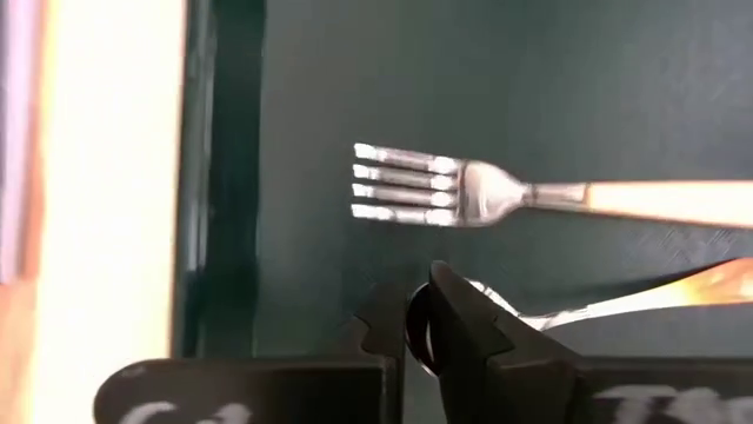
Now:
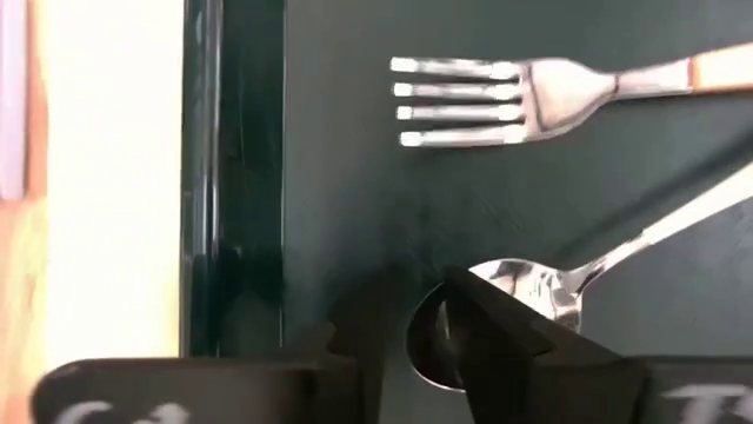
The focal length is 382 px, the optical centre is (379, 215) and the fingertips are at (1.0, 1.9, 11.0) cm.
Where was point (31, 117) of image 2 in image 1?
[28, 214]
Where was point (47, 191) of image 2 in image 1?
[40, 271]
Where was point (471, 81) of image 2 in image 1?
[416, 171]
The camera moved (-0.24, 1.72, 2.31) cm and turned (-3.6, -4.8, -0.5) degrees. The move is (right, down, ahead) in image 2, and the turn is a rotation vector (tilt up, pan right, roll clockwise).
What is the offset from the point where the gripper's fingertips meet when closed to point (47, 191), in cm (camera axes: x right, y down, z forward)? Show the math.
In image 1: (40, 271)
Lens distortion: small
Without the rotation = (40, 271) rotated by (3.6, 4.8, 0.5) degrees = (95, 241)
Disparity in y = 241 - 191 = 50 px
Pixels from centre = 241 - 215 = 26 px
Depth = (focal length * move down - pixels from centre * move ahead) / disparity = (382 * 1.72 - 26 * 2.31) / 50 = (657.04 - 60.06) / 50 = 596.98 / 50 = 11.9 cm
Right of the camera: about -10.5 cm
Down from the camera: about -0.8 cm
Offset = (right, down, depth) - fingertips = (-10.5, -0.8, 11.9) - (1.0, 1.9, 11.0) = (-11.5, -2.7, 0.9) cm
Would closing now pinch that exact spot? no
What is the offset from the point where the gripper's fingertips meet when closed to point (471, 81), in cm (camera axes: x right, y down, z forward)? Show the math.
In image 1: (416, 171)
Lens distortion: small
Without the rotation = (416, 171) rotated by (3.6, 4.8, 0.5) degrees = (450, 146)
Disparity in y = 146 - 81 = 65 px
Pixels from centre = 146 - 215 = -69 px
Depth = (focal length * move down - pixels from centre * move ahead) / disparity = (382 * 1.72 - (-69) * 2.31) / 65 = (657.04 - (-159.39)) / 65 = 816.43 / 65 = 12.6 cm
Right of the camera = (x - centre x) * depth / focal length = (471 - 379) * 12.6 / 382 = 3.0 cm
Down from the camera = (y - centre y) * depth / focal length = (81 - 215) * 12.6 / 382 = -4.4 cm
Offset = (right, down, depth) - fingertips = (3.0, -4.4, 12.6) - (1.0, 1.9, 11.0) = (2.0, -6.3, 1.6) cm
Would closing now pinch that exact spot? no
